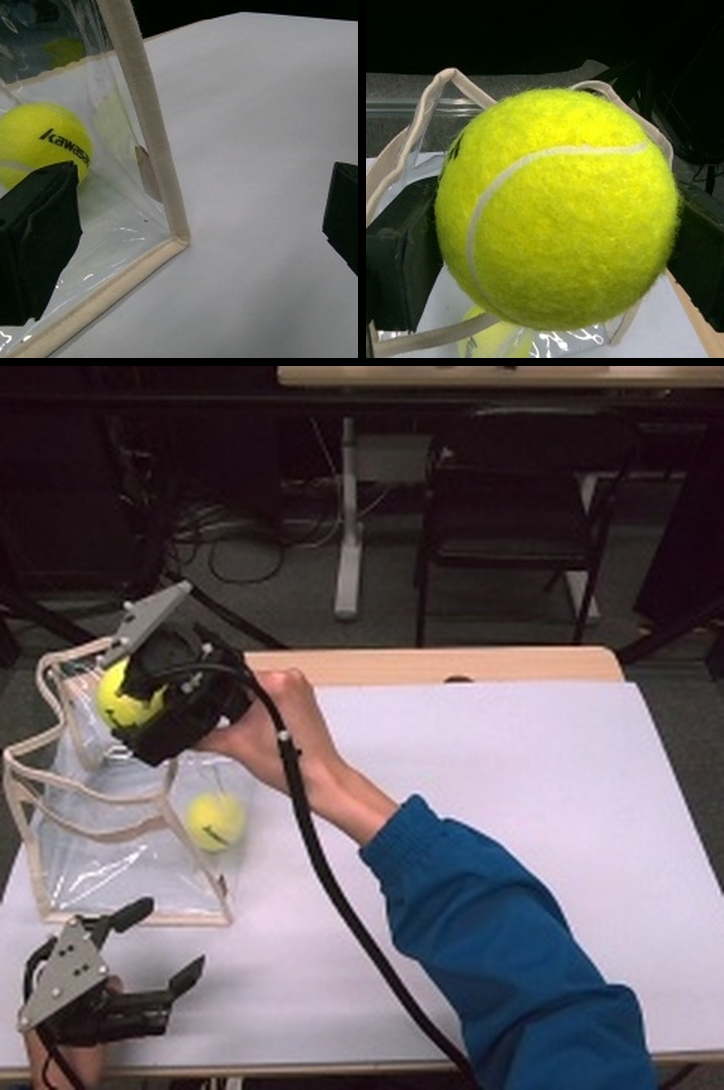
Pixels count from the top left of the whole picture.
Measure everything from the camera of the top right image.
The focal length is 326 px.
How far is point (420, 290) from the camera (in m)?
0.076
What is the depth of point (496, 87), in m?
1.334
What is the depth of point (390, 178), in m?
0.161
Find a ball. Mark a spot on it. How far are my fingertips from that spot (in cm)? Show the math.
Where the fingertips would meet: at (547, 197), depth ≈ 11.2 cm
Ball: at (557, 209), depth ≈ 6.8 cm
Forward = object depth - fingertip depth = 6.8 - 11.2 = -4.4 cm
Right of the fingertips ≈ -0.1 cm
Down from the fingertips ≈ 0.0 cm
Distance = sqrt(forward^2 + right^2 + down^2) = sqrt((-4.4)^2 + (-0.1)^2 + 0.0^2) = 4.4 cm
